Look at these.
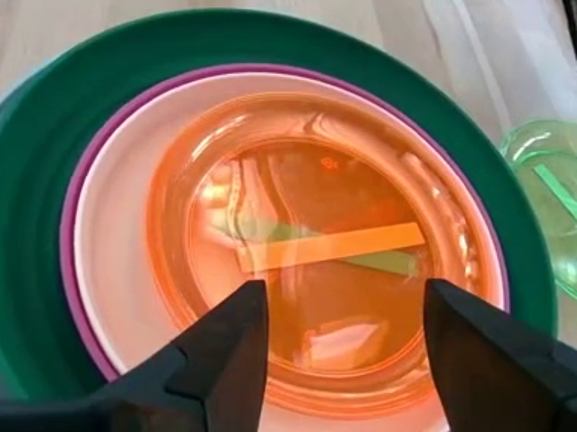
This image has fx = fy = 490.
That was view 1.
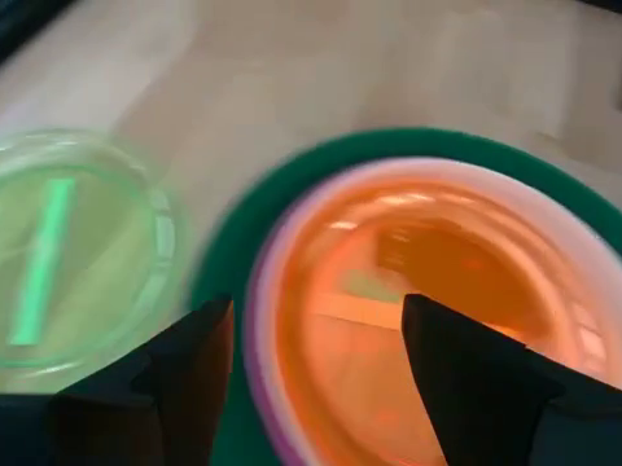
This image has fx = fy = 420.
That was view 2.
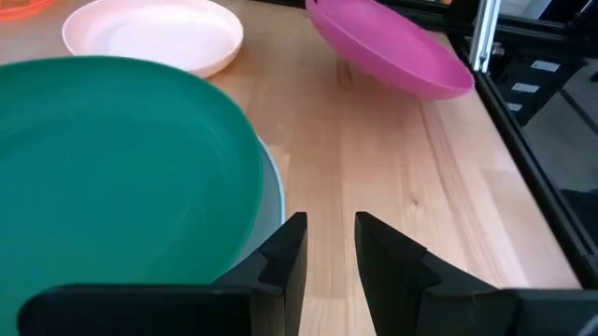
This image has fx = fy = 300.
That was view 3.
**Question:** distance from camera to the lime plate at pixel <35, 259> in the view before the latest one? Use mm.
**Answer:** 217 millimeters.

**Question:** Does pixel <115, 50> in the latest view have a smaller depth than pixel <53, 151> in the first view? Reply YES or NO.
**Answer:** NO.

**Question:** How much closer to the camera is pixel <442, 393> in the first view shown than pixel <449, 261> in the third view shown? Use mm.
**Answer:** 134 millimeters.

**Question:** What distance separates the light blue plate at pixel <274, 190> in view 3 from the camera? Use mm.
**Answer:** 218 millimeters.

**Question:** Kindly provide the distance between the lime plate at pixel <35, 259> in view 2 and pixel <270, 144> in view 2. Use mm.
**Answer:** 156 millimeters.

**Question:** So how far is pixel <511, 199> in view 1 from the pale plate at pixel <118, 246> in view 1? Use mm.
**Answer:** 194 millimeters.

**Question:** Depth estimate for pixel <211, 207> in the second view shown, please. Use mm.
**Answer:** 249 millimeters.

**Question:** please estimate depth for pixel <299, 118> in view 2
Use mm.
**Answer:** 293 millimeters.

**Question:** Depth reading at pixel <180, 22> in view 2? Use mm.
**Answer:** 325 millimeters.

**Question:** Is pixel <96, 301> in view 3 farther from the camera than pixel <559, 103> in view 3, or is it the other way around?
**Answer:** Pixel <559, 103> in view 3.

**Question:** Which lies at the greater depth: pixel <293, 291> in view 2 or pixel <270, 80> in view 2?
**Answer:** Pixel <270, 80> in view 2.

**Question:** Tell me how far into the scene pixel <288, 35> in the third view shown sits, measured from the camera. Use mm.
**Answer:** 411 millimeters.

